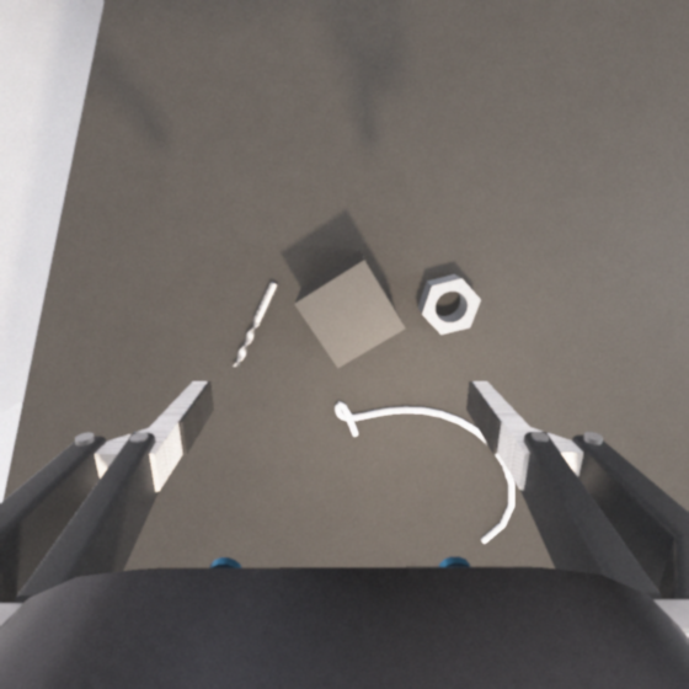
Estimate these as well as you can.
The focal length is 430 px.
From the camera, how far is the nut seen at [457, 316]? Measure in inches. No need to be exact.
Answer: about 13 in
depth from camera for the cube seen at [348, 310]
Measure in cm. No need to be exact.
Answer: about 28 cm
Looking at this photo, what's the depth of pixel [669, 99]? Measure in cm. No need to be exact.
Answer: about 29 cm
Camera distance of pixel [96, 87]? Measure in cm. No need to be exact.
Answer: about 29 cm
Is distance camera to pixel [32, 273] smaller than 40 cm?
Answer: nope
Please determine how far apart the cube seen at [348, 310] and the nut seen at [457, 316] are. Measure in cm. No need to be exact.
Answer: about 10 cm
